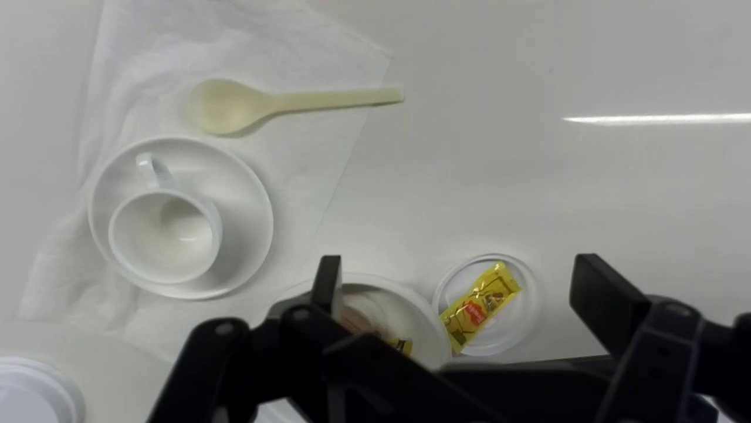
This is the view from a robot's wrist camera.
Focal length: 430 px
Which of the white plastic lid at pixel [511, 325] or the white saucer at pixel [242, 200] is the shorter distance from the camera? The white saucer is nearer.
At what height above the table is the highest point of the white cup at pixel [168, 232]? Its top is 0.050 m up.
